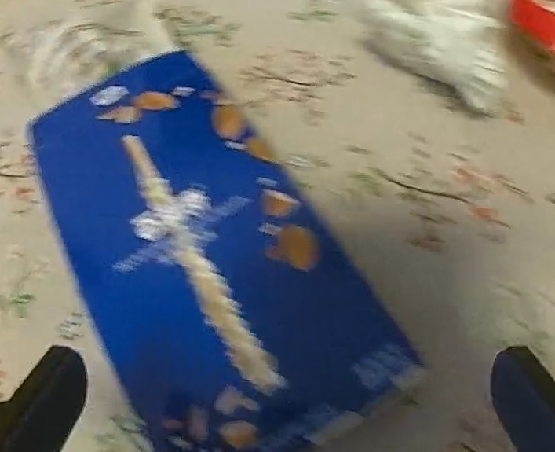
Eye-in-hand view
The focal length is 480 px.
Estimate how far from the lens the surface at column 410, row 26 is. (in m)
approx. 0.196 m
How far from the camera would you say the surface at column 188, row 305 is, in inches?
approx. 6.2 in
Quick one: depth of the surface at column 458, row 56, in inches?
approx. 7.2 in
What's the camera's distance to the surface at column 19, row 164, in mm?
approx. 224 mm
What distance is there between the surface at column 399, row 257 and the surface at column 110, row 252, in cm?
approx. 11.1 cm
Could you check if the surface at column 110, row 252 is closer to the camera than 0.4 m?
yes
